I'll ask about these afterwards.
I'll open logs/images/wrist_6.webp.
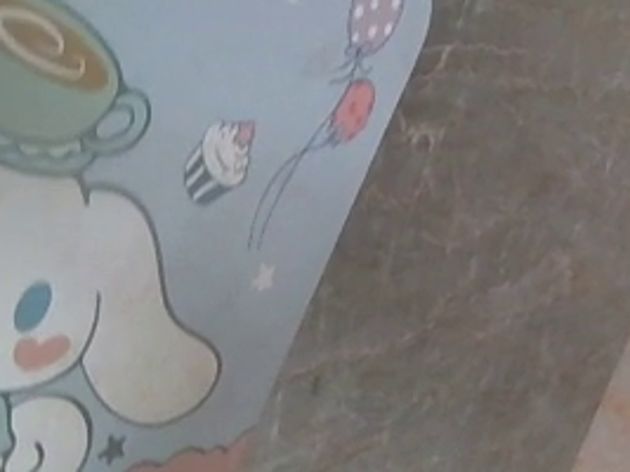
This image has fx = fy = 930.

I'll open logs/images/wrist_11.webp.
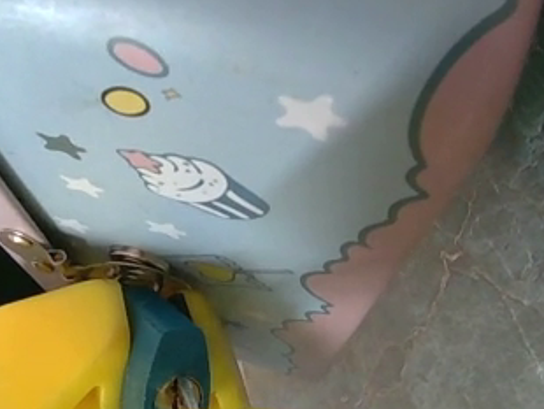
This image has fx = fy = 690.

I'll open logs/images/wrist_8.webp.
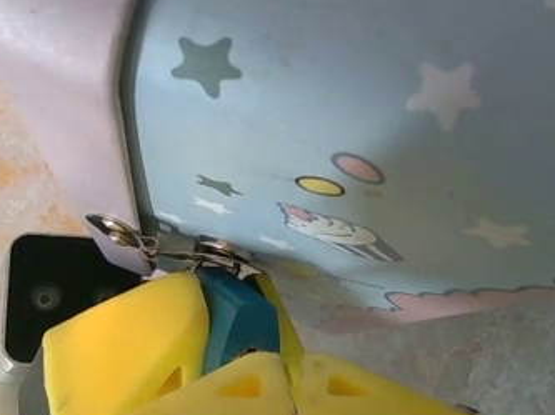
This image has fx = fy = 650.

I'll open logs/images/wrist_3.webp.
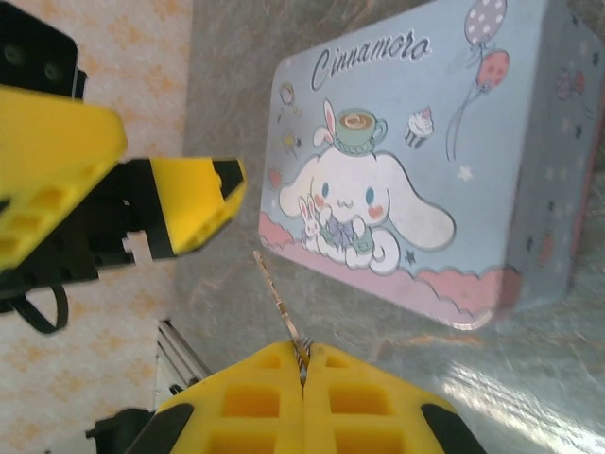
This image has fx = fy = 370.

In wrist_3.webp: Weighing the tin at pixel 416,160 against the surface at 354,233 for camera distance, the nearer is the tin at pixel 416,160.
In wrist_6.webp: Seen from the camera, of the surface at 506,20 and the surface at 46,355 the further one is the surface at 506,20.
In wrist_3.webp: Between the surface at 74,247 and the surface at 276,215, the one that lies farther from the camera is the surface at 276,215.
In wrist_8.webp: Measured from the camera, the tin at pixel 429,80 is 5.8 cm away.
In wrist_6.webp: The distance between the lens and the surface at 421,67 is 32.9 cm.
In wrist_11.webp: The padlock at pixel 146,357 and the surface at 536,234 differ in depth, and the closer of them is the padlock at pixel 146,357.
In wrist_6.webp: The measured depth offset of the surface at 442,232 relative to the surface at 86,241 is 23.6 cm.
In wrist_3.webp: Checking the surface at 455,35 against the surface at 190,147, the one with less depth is the surface at 455,35.
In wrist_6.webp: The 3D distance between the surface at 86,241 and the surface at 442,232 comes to 25.2 cm.
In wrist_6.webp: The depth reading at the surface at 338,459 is 38.2 cm.
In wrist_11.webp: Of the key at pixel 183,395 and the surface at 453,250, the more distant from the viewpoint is the surface at 453,250.
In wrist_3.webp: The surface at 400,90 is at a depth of 16.3 cm.
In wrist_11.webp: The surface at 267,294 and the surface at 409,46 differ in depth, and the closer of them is the surface at 409,46.
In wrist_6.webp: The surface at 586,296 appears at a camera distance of 53.8 cm.
